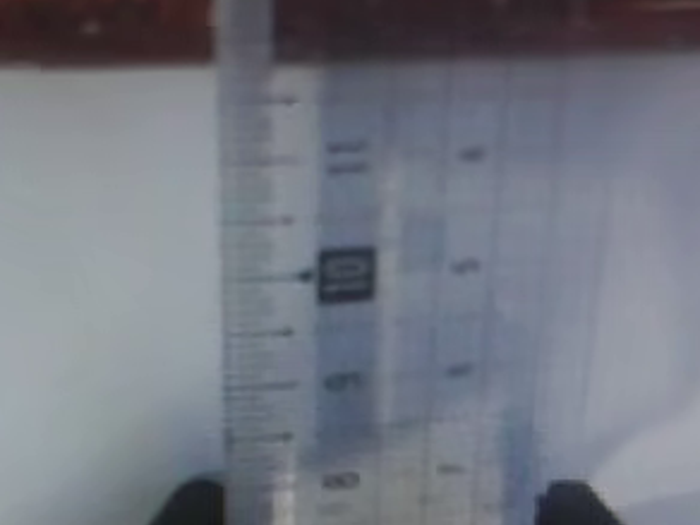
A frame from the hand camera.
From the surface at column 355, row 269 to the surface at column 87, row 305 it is 2.5 cm.
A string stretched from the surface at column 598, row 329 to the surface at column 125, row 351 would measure 4.9 cm.
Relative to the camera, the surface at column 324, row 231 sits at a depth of 11.1 cm.
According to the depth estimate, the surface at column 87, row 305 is 10.9 cm from the camera.
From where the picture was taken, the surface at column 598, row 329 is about 12.3 cm away.
